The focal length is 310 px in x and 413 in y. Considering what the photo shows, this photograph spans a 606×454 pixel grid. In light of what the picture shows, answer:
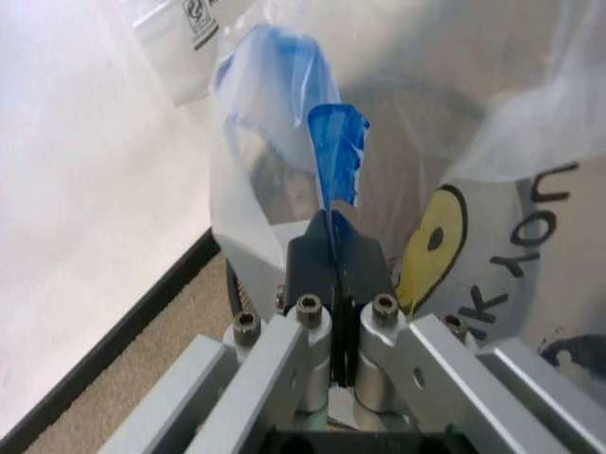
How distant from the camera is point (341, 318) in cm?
10.0

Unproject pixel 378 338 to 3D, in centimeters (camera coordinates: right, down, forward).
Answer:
(2.2, 2.3, 8.6)

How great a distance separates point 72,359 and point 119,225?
23.4cm

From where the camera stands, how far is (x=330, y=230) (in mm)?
124

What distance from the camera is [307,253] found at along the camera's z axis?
114mm

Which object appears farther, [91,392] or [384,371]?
[91,392]

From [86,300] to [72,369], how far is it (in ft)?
0.43

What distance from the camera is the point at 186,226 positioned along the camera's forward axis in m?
0.54

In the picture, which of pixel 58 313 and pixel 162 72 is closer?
pixel 162 72

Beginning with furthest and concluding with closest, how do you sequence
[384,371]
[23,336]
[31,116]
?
[23,336]
[31,116]
[384,371]

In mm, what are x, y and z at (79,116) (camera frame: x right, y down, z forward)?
(-269, -102, 370)

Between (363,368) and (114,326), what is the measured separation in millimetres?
597

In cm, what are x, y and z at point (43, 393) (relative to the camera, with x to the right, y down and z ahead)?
(-46.0, 22.1, 54.5)

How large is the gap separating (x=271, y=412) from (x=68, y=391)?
0.68 metres

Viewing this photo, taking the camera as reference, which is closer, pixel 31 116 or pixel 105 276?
pixel 31 116

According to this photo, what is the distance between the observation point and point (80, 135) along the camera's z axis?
0.38 meters

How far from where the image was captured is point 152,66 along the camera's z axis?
0.39m

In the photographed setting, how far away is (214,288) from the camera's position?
1.900 feet

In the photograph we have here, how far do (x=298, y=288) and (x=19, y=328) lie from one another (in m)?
0.57

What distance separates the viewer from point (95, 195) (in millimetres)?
427

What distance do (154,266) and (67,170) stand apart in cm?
19.1

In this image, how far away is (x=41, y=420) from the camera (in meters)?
0.56

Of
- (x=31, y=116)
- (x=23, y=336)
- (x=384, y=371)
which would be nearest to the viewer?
(x=384, y=371)
